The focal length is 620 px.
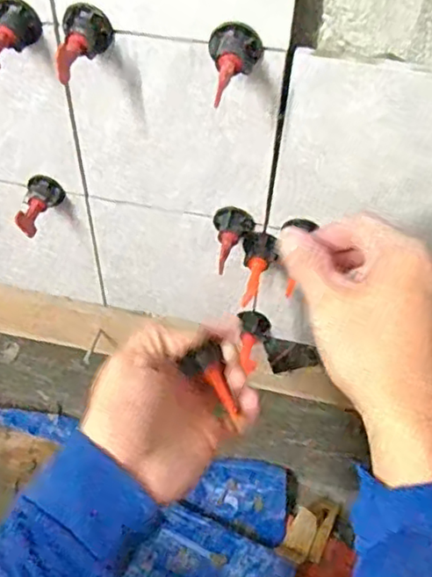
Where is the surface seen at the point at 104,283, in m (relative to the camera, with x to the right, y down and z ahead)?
(-0.112, -0.005, 0.604)

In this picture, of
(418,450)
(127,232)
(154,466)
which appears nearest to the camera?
(418,450)

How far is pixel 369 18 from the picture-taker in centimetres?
37.7

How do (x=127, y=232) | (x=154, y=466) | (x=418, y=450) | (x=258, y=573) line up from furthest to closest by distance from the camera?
(x=258, y=573) > (x=127, y=232) > (x=154, y=466) > (x=418, y=450)

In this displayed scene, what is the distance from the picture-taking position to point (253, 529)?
0.870 meters

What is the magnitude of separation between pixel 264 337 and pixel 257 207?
16.2cm

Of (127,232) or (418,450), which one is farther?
(127,232)

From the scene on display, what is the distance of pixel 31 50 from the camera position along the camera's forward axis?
410mm

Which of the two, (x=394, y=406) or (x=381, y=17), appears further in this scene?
(x=381, y=17)

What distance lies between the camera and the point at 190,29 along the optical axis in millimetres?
379

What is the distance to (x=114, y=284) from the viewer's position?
1.984 feet

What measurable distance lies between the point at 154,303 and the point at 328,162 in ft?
0.808

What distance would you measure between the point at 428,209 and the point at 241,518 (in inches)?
22.94

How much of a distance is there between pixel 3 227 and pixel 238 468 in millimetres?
506

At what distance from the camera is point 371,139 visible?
42.2cm

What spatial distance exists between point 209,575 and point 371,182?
612mm

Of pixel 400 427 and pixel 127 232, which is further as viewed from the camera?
pixel 127 232

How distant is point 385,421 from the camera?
314mm

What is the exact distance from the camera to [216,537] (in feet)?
2.755

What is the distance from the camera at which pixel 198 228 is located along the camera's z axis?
517 millimetres

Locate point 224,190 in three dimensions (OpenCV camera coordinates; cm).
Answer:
(0.5, -7.6, 48.1)

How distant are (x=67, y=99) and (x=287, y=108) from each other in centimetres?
15.8

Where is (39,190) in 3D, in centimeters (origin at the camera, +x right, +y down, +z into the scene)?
(-14.7, -8.2, 50.6)
